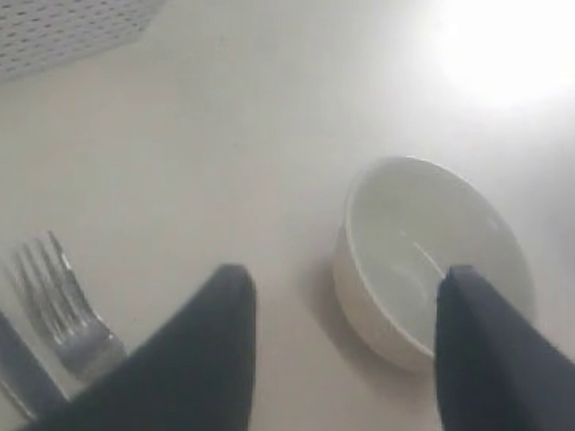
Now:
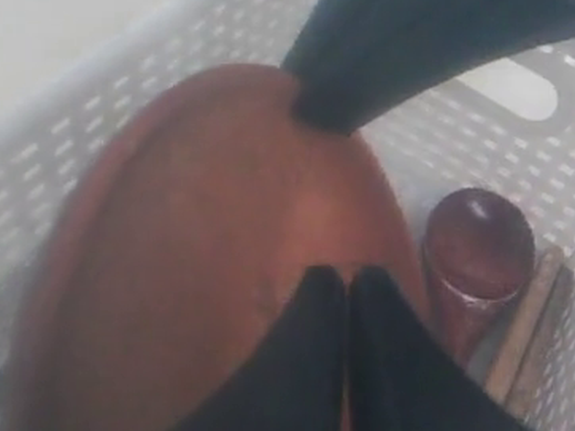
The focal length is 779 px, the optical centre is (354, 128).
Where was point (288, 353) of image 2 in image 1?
on the gripper
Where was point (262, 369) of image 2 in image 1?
on the gripper
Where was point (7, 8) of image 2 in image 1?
out of view
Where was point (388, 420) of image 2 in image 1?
on the gripper
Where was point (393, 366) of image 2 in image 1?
on the gripper
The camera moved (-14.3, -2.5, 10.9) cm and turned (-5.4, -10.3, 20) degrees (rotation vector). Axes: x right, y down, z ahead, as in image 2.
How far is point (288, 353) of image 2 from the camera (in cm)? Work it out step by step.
Match in image 1: it moves with the camera, so can't triangulate
Depth ~ 8.7 cm
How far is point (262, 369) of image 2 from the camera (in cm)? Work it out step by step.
Match in image 1: it moves with the camera, so can't triangulate
Depth ~ 8.3 cm
